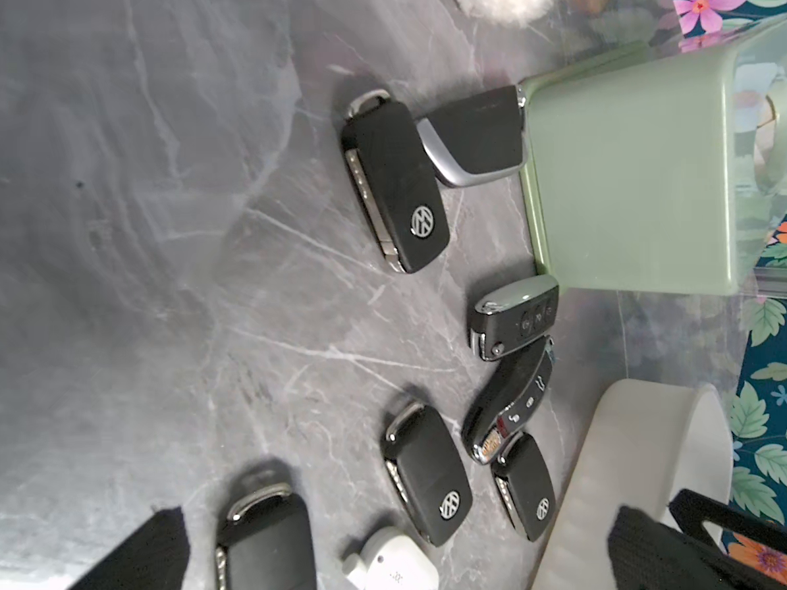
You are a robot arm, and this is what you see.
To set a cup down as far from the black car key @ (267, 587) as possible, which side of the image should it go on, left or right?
Right.
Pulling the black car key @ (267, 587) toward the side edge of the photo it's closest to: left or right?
Left.
